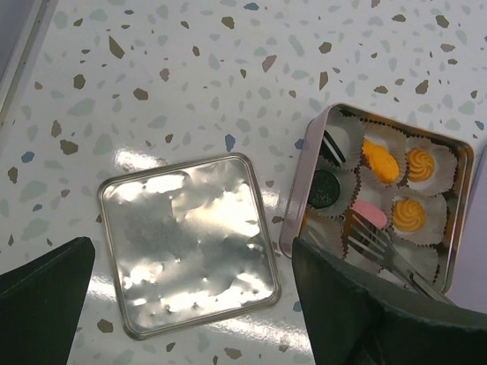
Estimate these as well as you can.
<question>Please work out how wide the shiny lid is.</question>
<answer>187 millimetres</answer>
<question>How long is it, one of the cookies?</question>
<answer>58 millimetres</answer>
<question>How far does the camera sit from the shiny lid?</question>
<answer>402 millimetres</answer>
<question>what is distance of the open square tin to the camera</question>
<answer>388 millimetres</answer>
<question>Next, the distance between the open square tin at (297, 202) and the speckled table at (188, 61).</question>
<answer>219 millimetres</answer>
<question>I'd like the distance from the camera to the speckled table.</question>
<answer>429 millimetres</answer>
